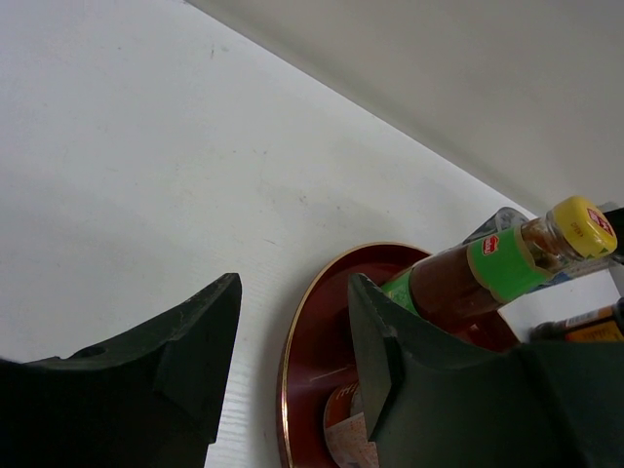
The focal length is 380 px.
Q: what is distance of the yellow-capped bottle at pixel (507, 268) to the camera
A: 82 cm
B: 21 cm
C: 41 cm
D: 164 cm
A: B
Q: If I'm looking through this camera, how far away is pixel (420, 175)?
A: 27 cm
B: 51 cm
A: B
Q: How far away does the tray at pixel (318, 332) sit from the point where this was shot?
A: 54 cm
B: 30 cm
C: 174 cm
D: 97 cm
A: B
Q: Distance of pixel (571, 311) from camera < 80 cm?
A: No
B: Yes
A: B
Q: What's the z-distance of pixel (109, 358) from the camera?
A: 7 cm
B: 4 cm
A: A
